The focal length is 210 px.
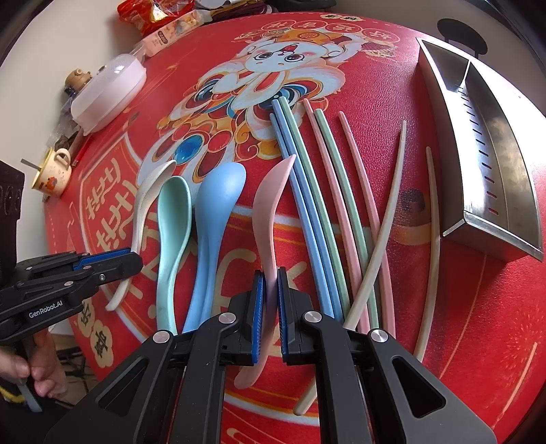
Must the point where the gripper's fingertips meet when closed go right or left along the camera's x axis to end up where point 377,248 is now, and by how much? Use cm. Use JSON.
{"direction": "right", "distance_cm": 6.0}

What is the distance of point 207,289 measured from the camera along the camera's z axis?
0.132 m

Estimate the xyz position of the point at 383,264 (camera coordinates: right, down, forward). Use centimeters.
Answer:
(6.7, 2.1, 10.9)

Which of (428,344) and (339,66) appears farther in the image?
(339,66)

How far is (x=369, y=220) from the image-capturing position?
0.123m

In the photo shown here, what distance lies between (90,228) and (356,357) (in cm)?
30.8

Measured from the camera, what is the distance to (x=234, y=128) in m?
0.186

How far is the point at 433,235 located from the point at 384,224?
0.131ft

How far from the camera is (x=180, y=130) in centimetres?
21.0

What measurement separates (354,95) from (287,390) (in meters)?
0.251

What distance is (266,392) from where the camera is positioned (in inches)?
4.09

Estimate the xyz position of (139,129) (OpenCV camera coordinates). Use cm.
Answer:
(-19.4, -14.7, 24.8)

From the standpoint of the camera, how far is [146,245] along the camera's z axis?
0.544 feet

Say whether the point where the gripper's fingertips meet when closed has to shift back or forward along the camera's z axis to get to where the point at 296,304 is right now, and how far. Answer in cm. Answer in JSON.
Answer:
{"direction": "back", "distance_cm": 4.0}

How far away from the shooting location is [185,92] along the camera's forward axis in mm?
248

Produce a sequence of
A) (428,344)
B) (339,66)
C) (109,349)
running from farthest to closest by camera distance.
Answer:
(339,66), (109,349), (428,344)

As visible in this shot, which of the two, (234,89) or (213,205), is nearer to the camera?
(213,205)

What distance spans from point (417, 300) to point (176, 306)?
166mm

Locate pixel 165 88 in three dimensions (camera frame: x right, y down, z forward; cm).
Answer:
(-18.3, -24.6, 28.0)

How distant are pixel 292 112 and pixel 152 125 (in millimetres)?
201

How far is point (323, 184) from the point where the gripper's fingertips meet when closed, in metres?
0.077

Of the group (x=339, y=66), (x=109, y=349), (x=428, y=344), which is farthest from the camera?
(x=339, y=66)

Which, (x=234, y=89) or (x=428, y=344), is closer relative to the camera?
(x=428, y=344)

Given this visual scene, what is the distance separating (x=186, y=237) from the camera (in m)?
0.143

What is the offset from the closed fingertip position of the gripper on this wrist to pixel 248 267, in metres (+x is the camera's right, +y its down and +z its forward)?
(-0.015, -0.010, 0.007)

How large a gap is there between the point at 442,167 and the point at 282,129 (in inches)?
5.38

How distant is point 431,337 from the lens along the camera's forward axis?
89 millimetres
